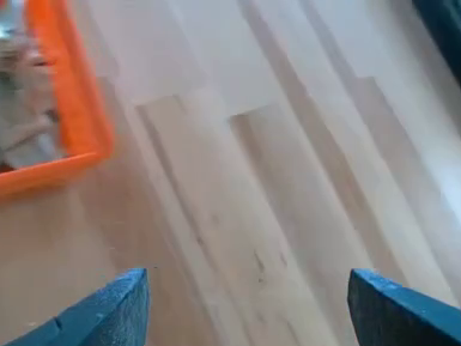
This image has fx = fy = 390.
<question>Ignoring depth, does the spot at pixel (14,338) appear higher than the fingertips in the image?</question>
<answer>No.</answer>
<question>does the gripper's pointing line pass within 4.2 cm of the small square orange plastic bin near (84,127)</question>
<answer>No.</answer>
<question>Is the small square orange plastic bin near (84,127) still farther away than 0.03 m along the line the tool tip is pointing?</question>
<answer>Yes.</answer>
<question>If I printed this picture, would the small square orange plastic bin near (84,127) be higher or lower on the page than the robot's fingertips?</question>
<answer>Higher.</answer>
